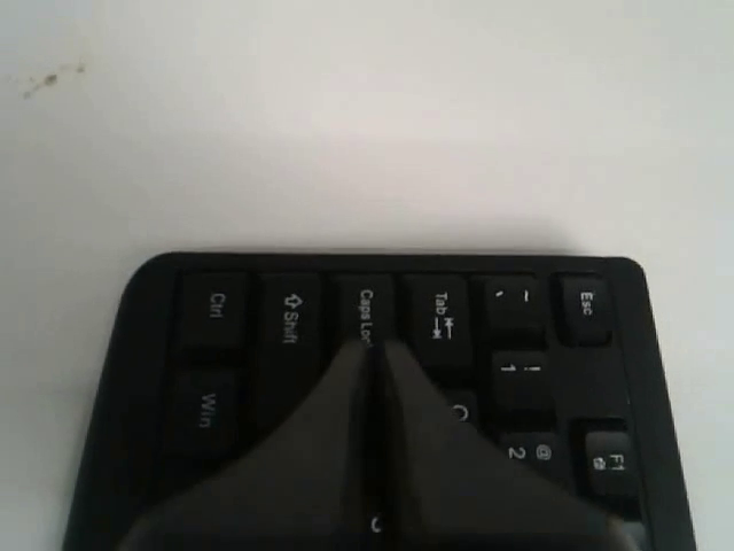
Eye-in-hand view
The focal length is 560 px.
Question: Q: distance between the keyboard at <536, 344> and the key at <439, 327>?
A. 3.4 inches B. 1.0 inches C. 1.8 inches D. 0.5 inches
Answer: B

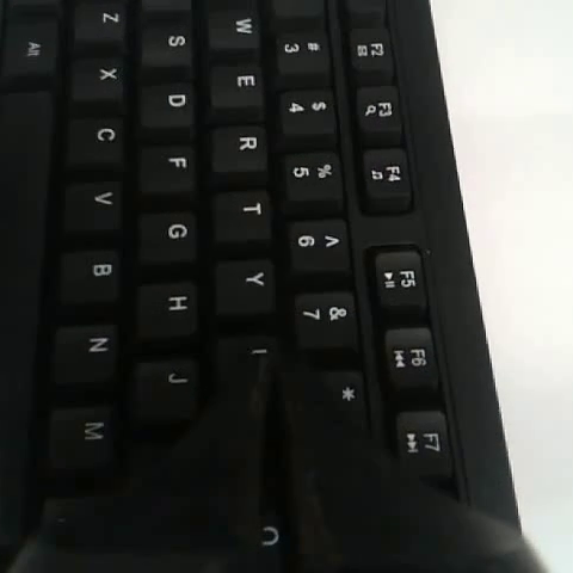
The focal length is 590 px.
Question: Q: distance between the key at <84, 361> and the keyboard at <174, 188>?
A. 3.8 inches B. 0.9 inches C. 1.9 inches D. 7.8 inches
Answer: C

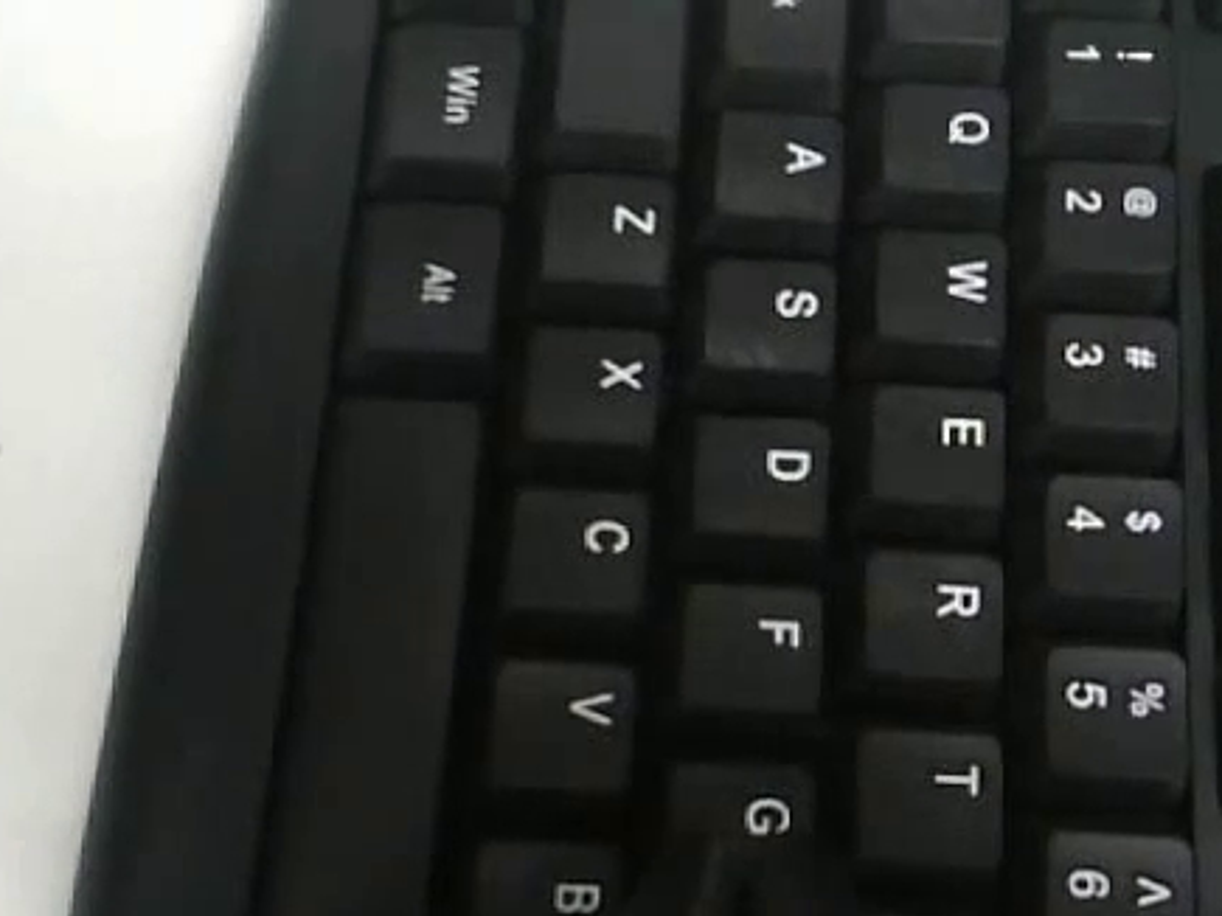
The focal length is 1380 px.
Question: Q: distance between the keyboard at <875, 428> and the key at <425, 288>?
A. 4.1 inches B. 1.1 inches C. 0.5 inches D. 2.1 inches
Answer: D

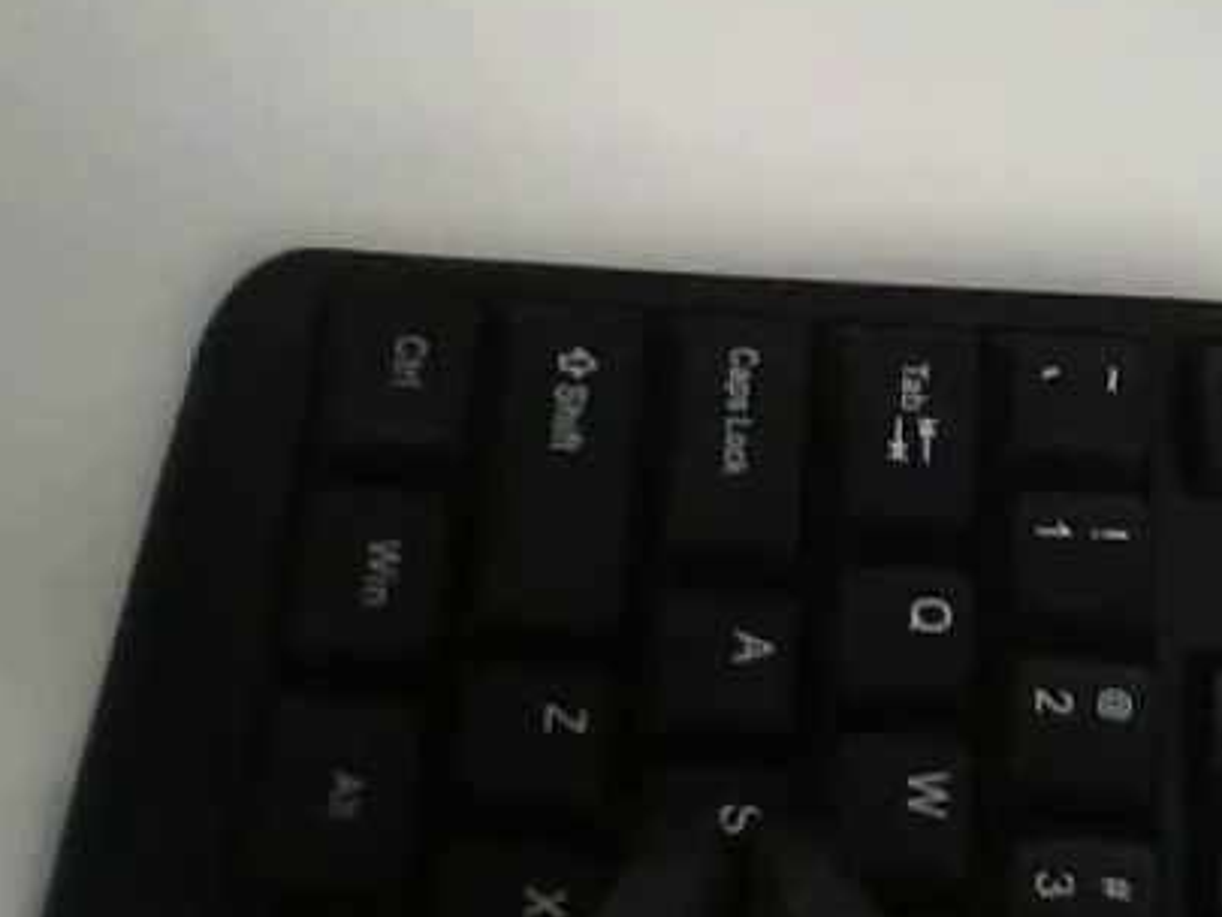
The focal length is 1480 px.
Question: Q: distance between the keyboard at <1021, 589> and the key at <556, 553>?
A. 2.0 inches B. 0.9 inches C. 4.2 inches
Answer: A

